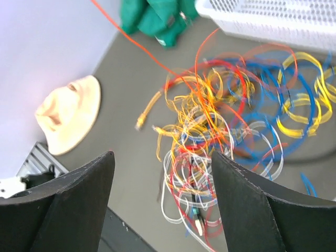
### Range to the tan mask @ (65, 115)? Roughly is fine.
65 cm

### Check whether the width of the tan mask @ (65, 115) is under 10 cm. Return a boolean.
false

